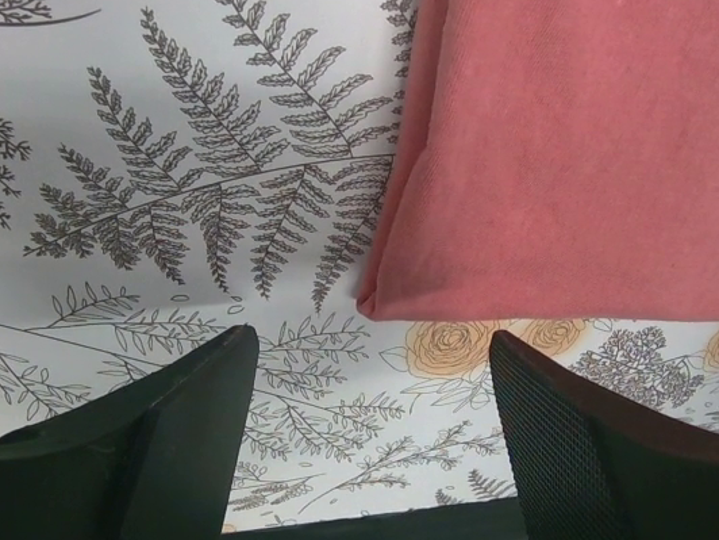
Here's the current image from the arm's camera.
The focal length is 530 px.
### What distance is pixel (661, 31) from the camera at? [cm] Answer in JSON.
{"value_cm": 13.7}

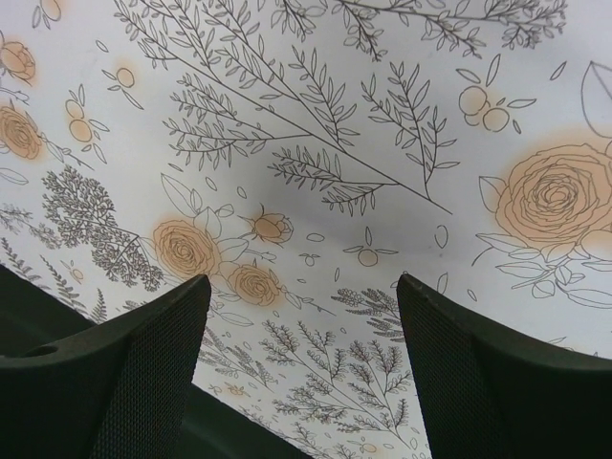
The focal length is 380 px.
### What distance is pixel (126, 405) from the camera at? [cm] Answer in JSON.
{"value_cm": 8.1}

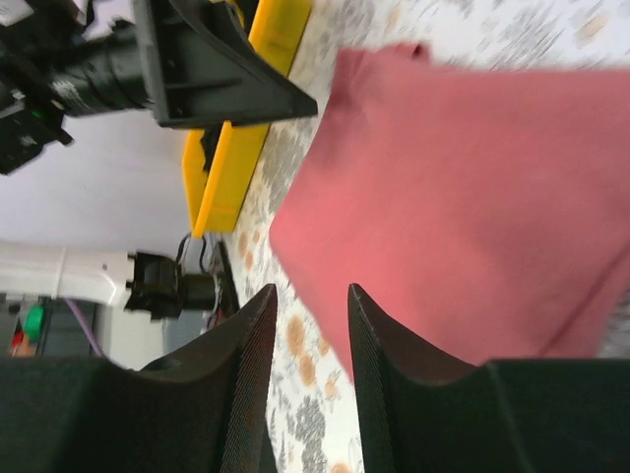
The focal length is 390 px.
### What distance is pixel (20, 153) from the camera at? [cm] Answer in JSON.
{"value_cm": 31.5}

